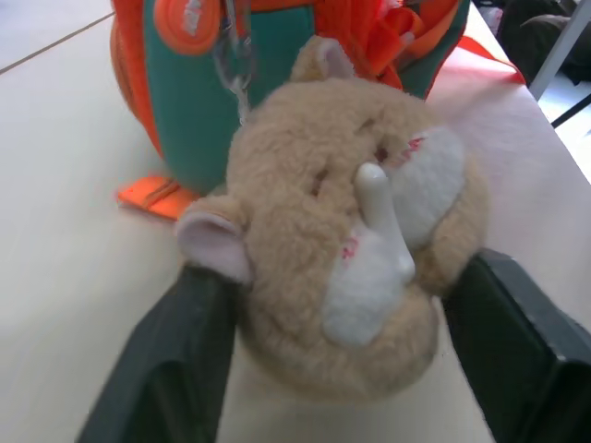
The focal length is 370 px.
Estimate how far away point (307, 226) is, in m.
0.072
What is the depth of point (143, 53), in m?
0.115
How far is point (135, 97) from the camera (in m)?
0.129
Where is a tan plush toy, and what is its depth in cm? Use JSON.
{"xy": [342, 232], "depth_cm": 7.3}
